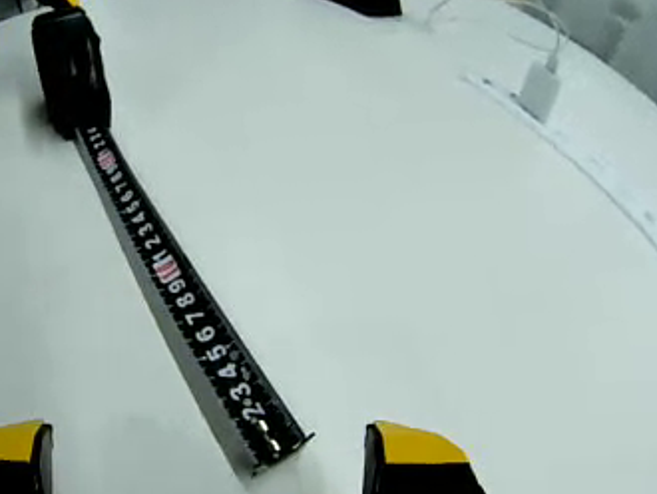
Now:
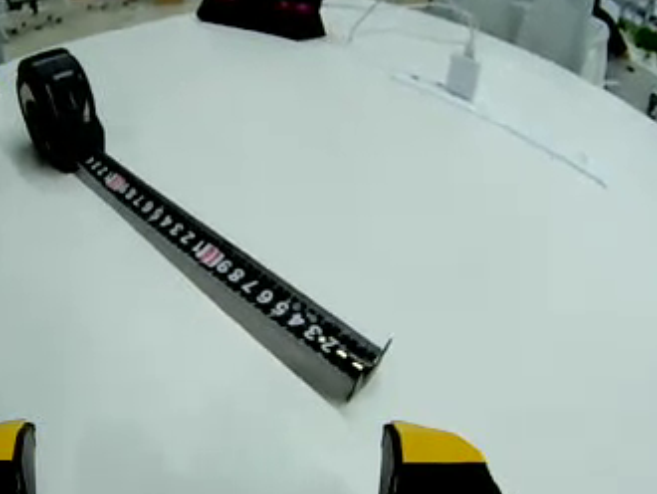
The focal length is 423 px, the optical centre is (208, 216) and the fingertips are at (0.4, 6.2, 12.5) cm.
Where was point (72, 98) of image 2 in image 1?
[73, 64]
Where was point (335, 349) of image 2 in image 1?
[257, 418]
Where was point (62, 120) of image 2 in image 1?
[67, 85]
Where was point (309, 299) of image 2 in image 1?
[248, 352]
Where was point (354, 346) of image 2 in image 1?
[278, 422]
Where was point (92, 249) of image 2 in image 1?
[61, 233]
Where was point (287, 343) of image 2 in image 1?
[210, 395]
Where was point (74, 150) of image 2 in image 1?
[75, 117]
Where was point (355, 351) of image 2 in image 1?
[278, 427]
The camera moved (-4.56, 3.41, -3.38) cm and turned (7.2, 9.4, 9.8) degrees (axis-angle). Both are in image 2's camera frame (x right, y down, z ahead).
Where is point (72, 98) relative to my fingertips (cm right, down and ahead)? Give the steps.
In image 1: (73, 64)
Lens distortion: significant, but it mostly cancels in the depth
Corrected for the turn = (73, 64) rotated by (-7.2, -9.4, -9.8) degrees = (-23, 145)
Parallax in x = -23 - 72 = -95 px
Pixels from centre = -23 - 208 = -231 px
Depth = (focal length · move right - pixels from centre · move ahead) / parallax = (423 · (-4.56) - (-231) · (-3.38)) / (-95) = (-1928.88 - 780.78) / (-95) = -2709.66 / (-95) = 28.5 cm
Right of the camera ≈ -9.7 cm
Down from the camera ≈ -8.5 cm
From the fingertips = (right, down, depth) - fingertips = (-9.7, -8.5, 28.5) - (0.4, 6.2, 12.5) = (-10.1, -14.7, 16.0) cm
Is that point where the fingertips would close? no
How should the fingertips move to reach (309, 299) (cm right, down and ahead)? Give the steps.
In image 1: (248, 352)
Lens distortion: small
Corrected for the turn = (248, 352) rotated by (-7.2, -9.4, -9.8) degrees = (207, 409)
Parallax in y = 409 - 299 = 110 px
Pixels from centre = 409 - 216 = 193 px
Depth = (focal length · move down - pixels from centre · move ahead) / parallax = (423 · 3.41 - 193 · (-3.38)) / 110 = (1442.43 - (-652.34)) / 110 = 2094.77 / 110 = 19.0 cm
Right of the camera ≈ 4.7 cm
Down from the camera ≈ 3.9 cm
From the fingertips = (right, down, depth) - fingertips = (4.7, 3.9, 19.0) - (0.4, 6.2, 12.5) = (4.3, -2.3, 6.5) cm
Is that point where the fingertips would close? no
